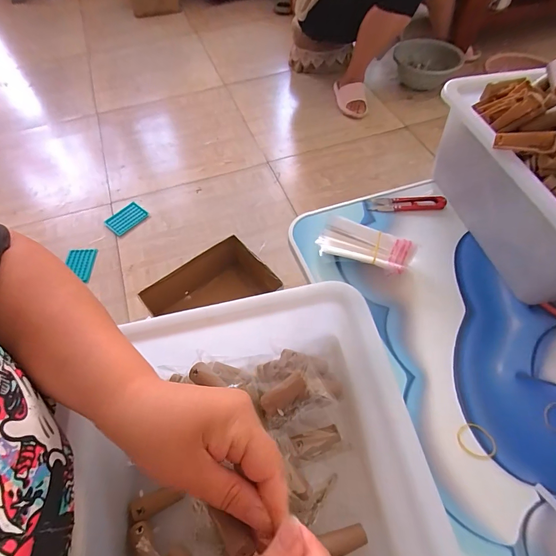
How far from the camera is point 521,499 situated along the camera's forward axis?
0.975 feet

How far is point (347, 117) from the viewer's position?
5.113 ft

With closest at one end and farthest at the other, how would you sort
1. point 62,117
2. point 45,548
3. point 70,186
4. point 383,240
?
1. point 45,548
2. point 383,240
3. point 70,186
4. point 62,117

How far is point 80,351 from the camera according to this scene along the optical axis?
229 mm

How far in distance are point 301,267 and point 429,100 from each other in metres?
1.779

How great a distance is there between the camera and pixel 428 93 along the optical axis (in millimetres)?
1784

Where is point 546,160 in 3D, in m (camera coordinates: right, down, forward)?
(0.260, -0.114, 0.355)

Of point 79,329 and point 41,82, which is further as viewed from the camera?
point 41,82

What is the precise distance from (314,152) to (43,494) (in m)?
1.421

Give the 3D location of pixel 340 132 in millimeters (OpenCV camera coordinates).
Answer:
(265, -629, 1509)

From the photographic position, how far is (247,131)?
142.4 centimetres

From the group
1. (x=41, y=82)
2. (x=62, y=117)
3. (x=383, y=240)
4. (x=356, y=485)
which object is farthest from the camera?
(x=41, y=82)

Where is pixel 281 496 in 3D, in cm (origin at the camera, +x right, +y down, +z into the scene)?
(0.1, 12.8, 19.7)

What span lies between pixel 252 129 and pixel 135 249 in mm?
783

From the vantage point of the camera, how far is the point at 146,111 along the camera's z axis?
4.922 ft

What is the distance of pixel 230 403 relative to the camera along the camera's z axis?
206 millimetres

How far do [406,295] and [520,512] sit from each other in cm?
21.2

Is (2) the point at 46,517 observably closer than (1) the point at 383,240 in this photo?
Yes

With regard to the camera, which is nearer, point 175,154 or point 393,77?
point 175,154

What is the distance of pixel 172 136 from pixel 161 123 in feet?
0.387

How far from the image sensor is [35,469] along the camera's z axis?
0.201 meters

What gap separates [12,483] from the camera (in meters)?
0.184

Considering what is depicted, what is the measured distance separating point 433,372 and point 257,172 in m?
1.101
